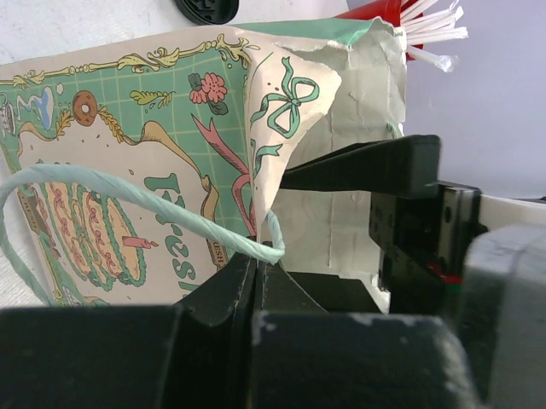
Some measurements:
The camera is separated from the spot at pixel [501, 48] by 61 cm.
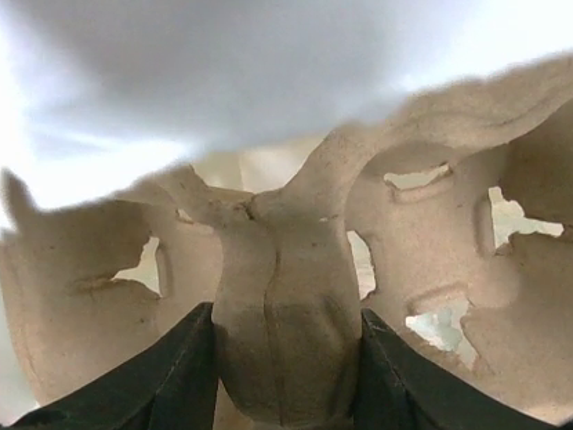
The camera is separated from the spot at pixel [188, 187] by 13 cm.
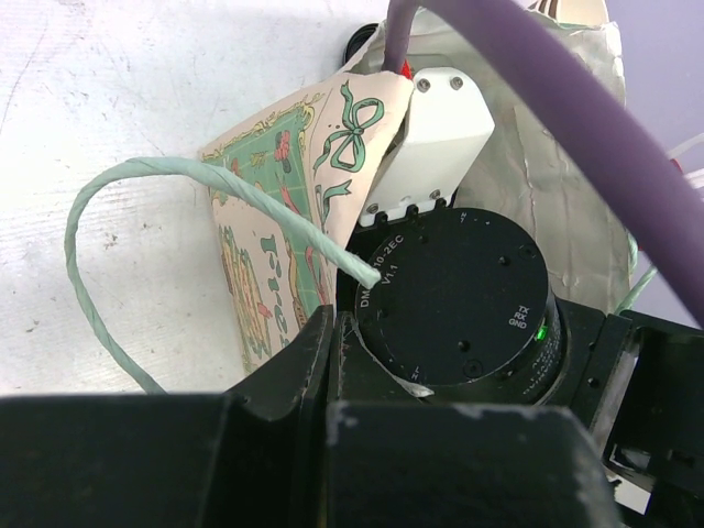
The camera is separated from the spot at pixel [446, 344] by 12 cm.
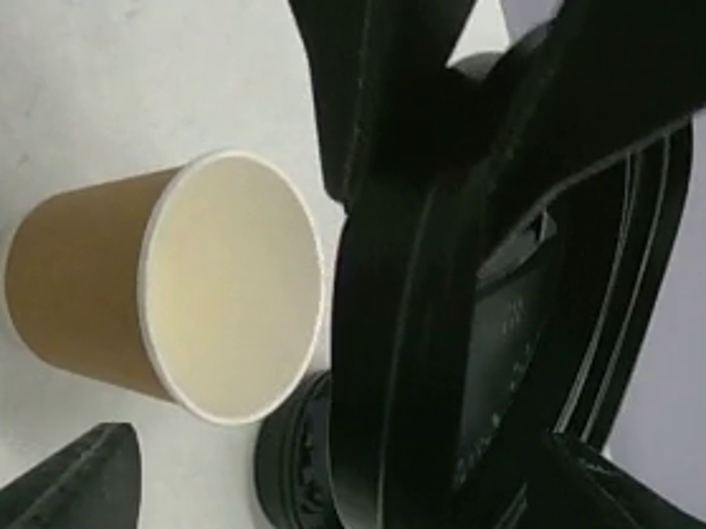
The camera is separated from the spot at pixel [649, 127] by 9 cm.
